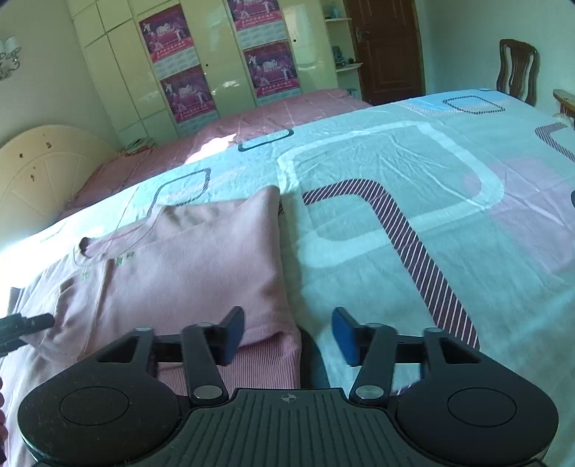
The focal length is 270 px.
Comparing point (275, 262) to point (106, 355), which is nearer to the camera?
point (106, 355)

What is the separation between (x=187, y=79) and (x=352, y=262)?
2418 mm

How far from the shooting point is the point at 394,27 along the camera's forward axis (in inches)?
87.41

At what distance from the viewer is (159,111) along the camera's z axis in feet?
6.984

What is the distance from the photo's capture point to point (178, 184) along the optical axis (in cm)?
44.1

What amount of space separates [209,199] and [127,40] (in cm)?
243.7

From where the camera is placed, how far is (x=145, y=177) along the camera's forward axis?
4.668 feet

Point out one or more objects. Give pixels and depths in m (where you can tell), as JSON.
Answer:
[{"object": "pink cover", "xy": [259, 117], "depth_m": 1.511}, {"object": "sweatshirt", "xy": [200, 265], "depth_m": 0.263}, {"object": "wooden chair", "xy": [517, 70]}, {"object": "bed sheet", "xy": [417, 213], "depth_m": 0.242}, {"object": "brown door", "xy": [384, 44], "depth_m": 2.352}]

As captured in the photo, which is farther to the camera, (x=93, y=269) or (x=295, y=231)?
(x=93, y=269)

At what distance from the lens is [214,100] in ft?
7.080

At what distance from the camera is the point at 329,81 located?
7.197 ft

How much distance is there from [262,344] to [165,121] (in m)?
2.550

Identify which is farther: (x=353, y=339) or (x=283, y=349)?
(x=283, y=349)

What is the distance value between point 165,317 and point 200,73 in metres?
2.371

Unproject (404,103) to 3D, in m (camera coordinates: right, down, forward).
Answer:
(0.234, -0.266, 0.478)

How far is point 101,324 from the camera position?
23.2 centimetres

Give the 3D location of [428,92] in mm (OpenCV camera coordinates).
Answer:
(1713, -1746, 2724)

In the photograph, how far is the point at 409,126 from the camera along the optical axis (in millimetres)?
391
